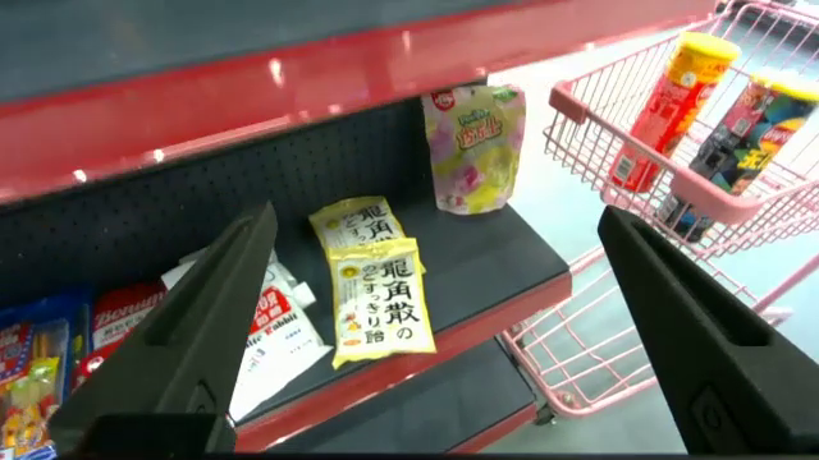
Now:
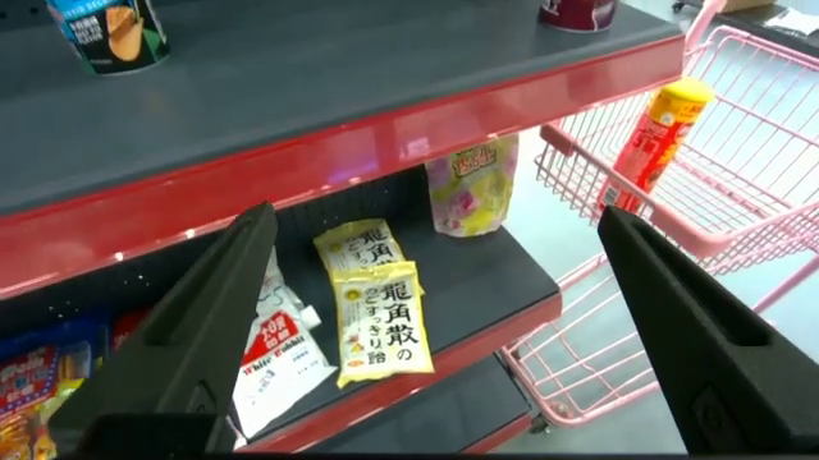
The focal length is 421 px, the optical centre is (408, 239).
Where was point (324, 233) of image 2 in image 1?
[320, 209]
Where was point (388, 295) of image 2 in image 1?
[387, 272]
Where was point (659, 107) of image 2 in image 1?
[680, 67]
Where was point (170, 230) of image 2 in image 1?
[129, 154]
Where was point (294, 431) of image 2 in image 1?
[286, 414]
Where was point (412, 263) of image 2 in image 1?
[413, 240]
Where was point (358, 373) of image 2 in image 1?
[355, 353]
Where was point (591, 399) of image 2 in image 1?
[599, 388]
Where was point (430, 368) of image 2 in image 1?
[432, 348]
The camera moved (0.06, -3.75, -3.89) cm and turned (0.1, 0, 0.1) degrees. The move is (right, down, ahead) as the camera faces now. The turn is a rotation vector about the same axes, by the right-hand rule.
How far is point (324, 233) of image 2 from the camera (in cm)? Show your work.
Same point in image 1: (320, 209)
Lens distortion: small
With the camera's turn undone = (320, 209) rotated by (-0.1, 0, -0.1) degrees = (320, 210)
Parallax in y = 210 - 233 = -23 px
Pixels from centre = 210 - 239 = -29 px
Depth = (focal length * move down - pixels from centre * move ahead) / parallax = (421 * (-3.75) - (-29) * (-3.89)) / (-23) = (-1578.75 - 112.81) / (-23) = -1691.56 / (-23) = 73.5 cm
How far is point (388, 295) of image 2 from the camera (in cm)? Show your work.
Same point in image 1: (387, 272)
Lens distortion: small
With the camera's turn undone = (387, 272) rotated by (-0.1, 0, -0.1) degrees = (387, 273)
Parallax in y = 273 - 295 = -22 px
Pixels from centre = 273 - 239 = 34 px
Depth = (focal length * move down - pixels from centre * move ahead) / parallax = (421 * (-3.75) - 34 * (-3.89)) / (-22) = (-1578.75 - (-132.26)) / (-22) = -1446.49 / (-22) = 65.7 cm
